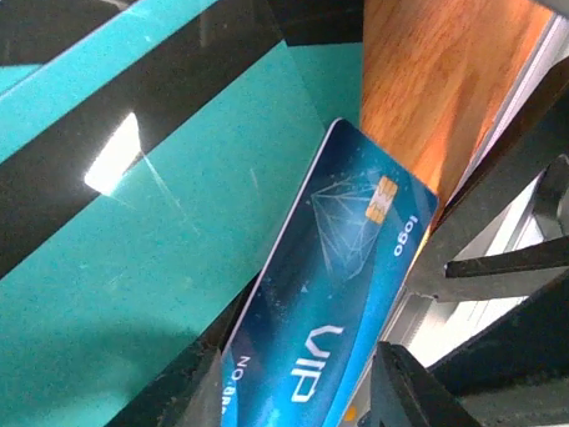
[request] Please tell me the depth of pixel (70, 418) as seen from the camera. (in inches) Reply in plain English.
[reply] It's about 3.3 in away.
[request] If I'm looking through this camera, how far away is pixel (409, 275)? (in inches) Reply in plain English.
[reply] Around 6.2 in.
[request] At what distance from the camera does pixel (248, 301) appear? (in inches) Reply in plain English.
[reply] About 4.0 in from the camera.
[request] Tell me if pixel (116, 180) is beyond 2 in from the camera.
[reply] Yep
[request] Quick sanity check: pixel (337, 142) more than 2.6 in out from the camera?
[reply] Yep
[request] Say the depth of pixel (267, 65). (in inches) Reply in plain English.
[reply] It's about 3.5 in away.
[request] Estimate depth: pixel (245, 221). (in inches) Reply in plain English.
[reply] Pixel (245, 221) sits about 3.8 in away.
